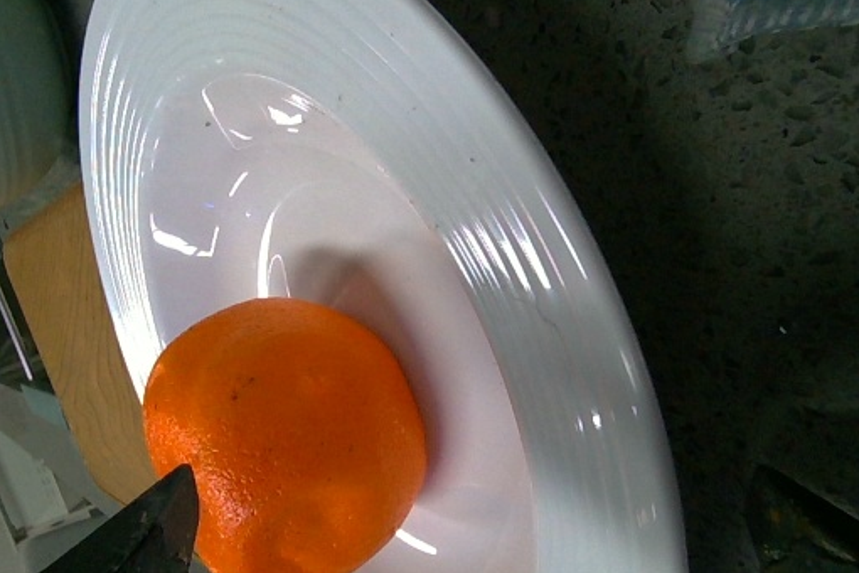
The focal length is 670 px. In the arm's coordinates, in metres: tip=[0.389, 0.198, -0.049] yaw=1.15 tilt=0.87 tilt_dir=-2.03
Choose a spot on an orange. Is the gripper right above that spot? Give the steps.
Orange: at (288, 406)
Going straight down, the gripper lands at: (519, 445)
Error right in the image ≈ -0.051 m
Error up in the image ≈ -0.015 m, ignoring height (the point only appears above the landing spot because of the viewpoint)
Image right, in the arm's axes = (cos(yaw), sin(yaw)) = (cos(1.15), sin(1.15)) = (0.408, 0.913)
Image up, in the arm's axes = (-sin(yaw), cos(yaw)) = (-0.913, 0.408)
Move = error right × image right + error up × image up = -0.051 × (0.408, 0.913) + (-0.015) × (-0.913, 0.408) = (-0.007, -0.053) m
Target = tip + move = (0.389, 0.198) + (-0.007, -0.053) = (0.382, 0.145) m
Distance to move = √((-0.007)² + (-0.053)²) = 0.053 m
Lined up (within 0.02 m)? 0.053 ≥ 0.02, so no
